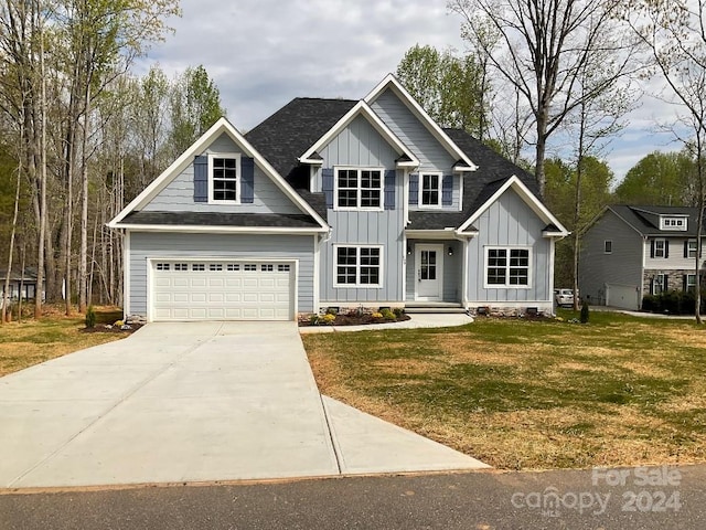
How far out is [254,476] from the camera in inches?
180

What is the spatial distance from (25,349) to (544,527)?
11274mm

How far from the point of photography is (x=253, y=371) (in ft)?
29.1

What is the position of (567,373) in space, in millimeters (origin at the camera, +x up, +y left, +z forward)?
(-1871, -3695, 8883)

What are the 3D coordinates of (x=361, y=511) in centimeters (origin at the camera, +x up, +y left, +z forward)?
(-188, -6, 394)

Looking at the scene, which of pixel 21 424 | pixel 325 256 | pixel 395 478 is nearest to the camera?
pixel 395 478

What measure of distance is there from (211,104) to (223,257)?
22350 mm

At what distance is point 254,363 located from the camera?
9523 mm

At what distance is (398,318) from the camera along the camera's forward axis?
54.0ft

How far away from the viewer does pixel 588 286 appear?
42.2 metres

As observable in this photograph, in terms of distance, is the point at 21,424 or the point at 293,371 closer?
the point at 21,424

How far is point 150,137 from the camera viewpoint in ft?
110

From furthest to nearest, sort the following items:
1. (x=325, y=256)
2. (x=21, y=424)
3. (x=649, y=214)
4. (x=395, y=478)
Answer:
(x=649, y=214), (x=325, y=256), (x=21, y=424), (x=395, y=478)

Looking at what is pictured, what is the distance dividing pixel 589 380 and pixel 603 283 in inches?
1389

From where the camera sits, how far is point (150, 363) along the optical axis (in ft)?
31.2

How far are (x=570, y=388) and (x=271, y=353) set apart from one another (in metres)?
5.67

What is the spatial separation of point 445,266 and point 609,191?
39.9 metres

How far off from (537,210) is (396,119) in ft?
19.9

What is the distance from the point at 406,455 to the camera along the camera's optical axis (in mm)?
4992

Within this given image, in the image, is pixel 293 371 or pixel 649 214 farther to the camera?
pixel 649 214

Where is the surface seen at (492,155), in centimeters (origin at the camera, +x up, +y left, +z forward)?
(474, -602, 2227)

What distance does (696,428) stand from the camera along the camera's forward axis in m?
5.83

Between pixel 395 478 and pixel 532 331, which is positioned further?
pixel 532 331
